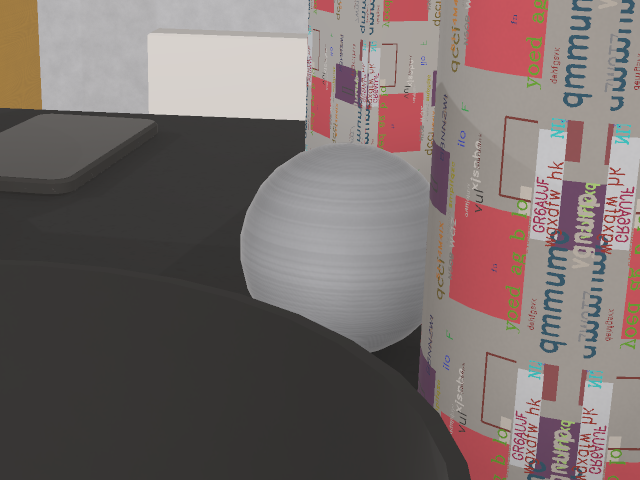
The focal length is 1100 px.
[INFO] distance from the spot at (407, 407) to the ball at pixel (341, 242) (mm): 147
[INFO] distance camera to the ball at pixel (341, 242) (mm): 314
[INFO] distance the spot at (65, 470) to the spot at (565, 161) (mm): 120
